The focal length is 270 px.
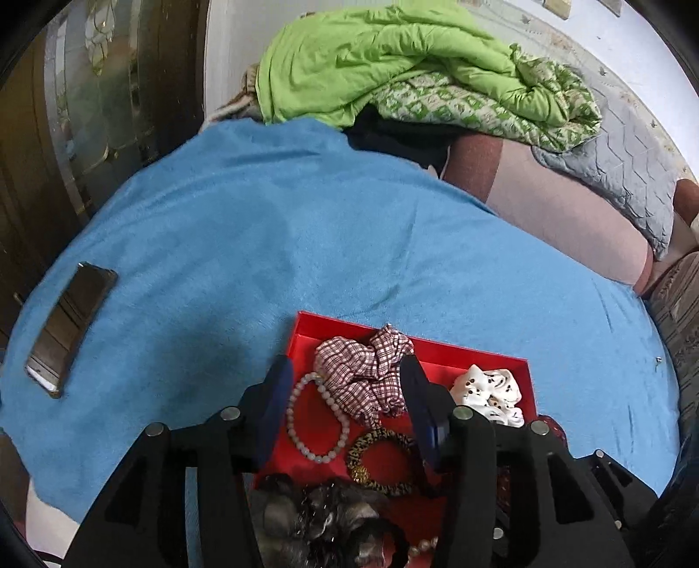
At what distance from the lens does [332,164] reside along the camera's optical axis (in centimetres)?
43.2

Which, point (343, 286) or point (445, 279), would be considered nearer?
point (343, 286)

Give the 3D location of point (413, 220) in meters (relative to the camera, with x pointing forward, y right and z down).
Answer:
(0.389, 0.101, -0.108)

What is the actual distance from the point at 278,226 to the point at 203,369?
0.190 metres

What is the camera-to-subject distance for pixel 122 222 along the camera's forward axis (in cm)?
26.0

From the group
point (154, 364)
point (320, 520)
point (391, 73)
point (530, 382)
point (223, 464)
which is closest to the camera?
point (223, 464)

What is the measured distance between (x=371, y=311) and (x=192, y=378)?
6.98 inches

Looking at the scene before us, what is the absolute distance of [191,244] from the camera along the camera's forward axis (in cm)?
26.9

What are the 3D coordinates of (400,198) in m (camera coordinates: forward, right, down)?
(0.420, 0.087, -0.155)

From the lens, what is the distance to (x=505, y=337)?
0.284 m

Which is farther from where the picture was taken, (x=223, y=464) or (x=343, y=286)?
(x=343, y=286)

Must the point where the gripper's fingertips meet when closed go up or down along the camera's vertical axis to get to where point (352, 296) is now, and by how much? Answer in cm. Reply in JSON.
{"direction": "up", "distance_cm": 3.1}

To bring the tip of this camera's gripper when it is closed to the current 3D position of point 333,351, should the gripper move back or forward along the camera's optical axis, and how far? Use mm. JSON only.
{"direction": "forward", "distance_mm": 59}

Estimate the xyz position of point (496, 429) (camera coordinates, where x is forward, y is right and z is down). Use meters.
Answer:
(0.069, 0.048, 0.044)

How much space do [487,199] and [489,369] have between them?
0.434m

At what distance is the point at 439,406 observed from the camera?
0.079 m

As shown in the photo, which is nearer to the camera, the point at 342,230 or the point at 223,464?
the point at 223,464

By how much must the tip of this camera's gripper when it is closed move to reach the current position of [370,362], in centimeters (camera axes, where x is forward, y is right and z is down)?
(5.7, 1.7, 1.6)

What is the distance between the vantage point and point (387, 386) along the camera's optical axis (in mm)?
186

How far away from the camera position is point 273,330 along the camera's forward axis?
8.98 inches

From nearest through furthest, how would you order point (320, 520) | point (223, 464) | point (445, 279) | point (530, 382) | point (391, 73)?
point (223, 464)
point (320, 520)
point (530, 382)
point (445, 279)
point (391, 73)

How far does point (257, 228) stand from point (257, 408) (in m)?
0.261

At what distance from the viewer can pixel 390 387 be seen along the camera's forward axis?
0.186 metres

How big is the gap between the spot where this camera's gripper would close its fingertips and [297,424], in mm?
89

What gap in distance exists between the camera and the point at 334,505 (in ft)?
0.399
